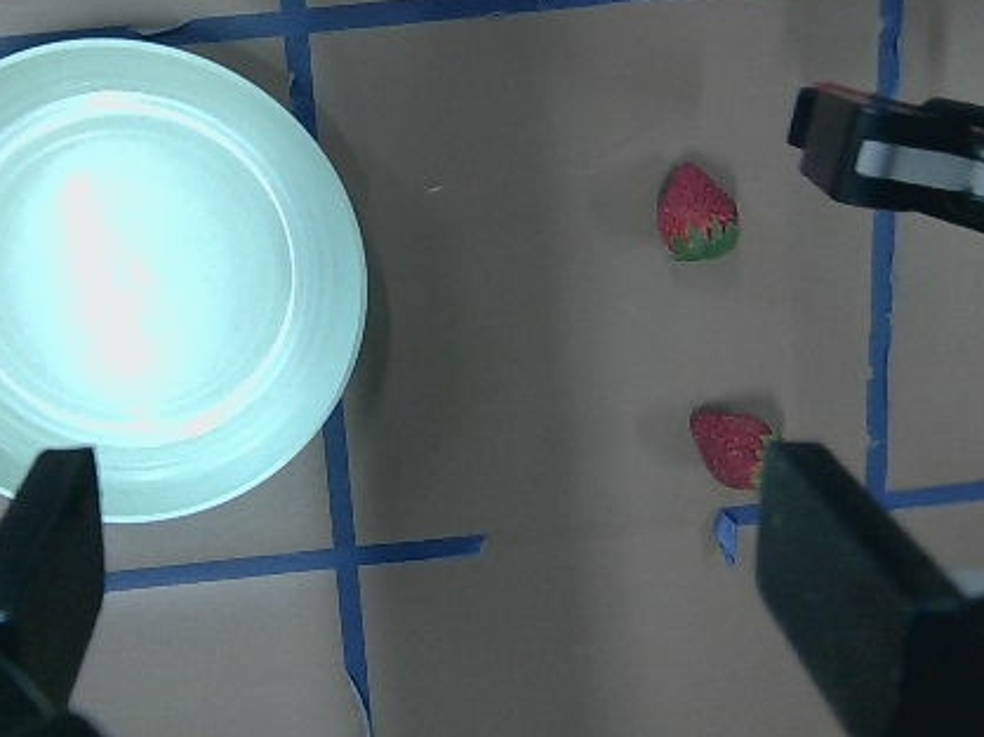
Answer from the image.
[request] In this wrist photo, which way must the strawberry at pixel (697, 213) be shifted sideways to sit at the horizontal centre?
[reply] left
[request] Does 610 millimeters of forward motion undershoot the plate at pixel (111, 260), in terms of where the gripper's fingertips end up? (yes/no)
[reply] no
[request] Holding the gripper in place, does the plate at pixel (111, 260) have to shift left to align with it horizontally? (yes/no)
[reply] no
